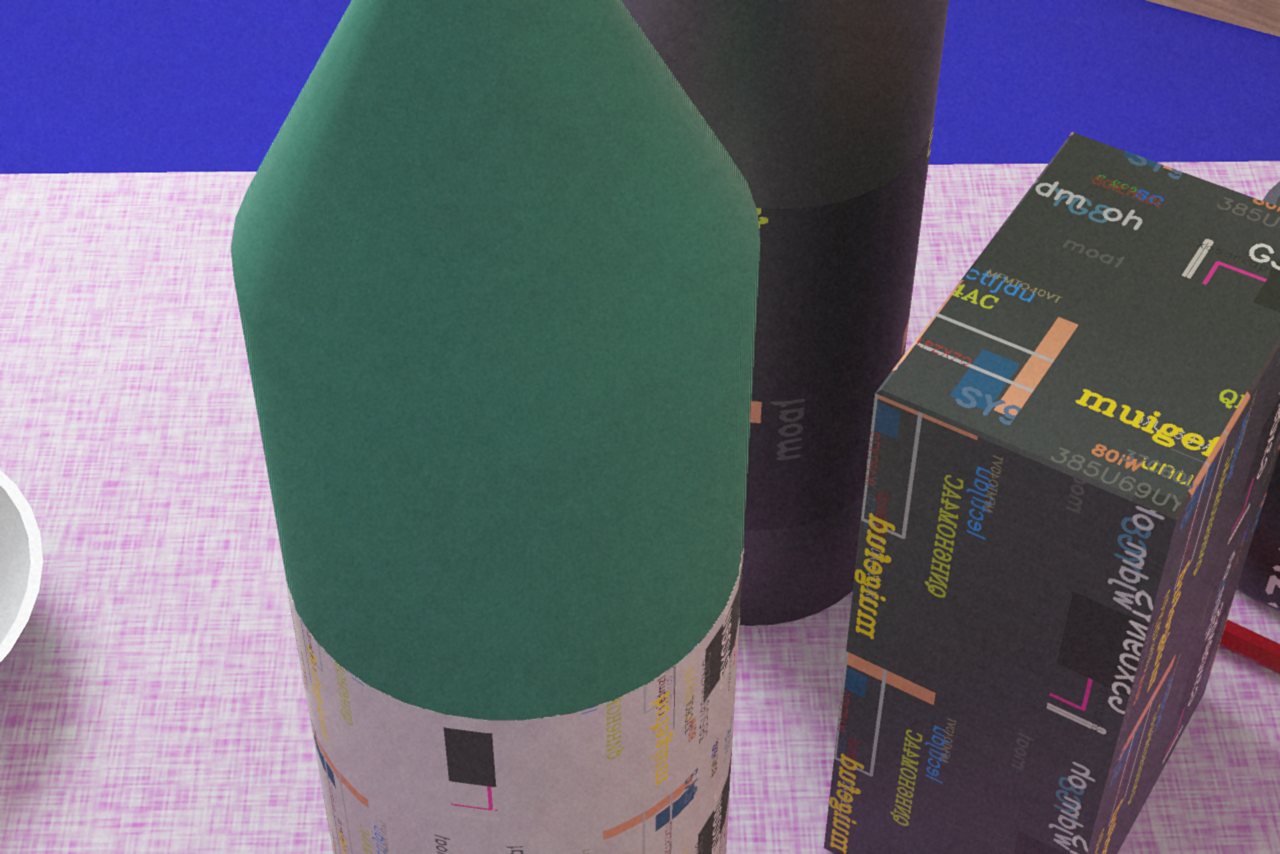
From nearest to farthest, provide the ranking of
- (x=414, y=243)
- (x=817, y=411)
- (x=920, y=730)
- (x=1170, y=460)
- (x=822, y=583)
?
1. (x=414, y=243)
2. (x=1170, y=460)
3. (x=920, y=730)
4. (x=817, y=411)
5. (x=822, y=583)

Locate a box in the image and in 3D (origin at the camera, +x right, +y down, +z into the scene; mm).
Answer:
[1059, 515], at (82, 17, 438)

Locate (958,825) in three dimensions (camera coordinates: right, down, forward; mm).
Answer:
(74, 93, 524)

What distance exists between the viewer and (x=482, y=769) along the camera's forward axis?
16.21 inches

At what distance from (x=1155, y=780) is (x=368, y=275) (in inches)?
12.24

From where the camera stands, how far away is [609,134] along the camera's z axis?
1.108ft

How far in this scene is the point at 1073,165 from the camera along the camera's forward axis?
491 mm

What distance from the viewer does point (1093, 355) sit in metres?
0.450

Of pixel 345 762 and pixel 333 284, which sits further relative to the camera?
pixel 345 762

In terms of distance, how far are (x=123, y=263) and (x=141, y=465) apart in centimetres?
8.9

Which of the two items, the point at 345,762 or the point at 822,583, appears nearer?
the point at 345,762

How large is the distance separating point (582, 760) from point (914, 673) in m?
0.109

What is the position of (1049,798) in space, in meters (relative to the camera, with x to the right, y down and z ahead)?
(0.091, 0.083, 0.499)

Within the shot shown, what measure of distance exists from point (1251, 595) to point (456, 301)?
0.343 meters

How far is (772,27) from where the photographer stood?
47.3cm

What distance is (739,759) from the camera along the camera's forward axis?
1.910 feet

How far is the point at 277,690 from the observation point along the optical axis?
1.958 ft

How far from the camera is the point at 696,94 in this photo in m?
0.486
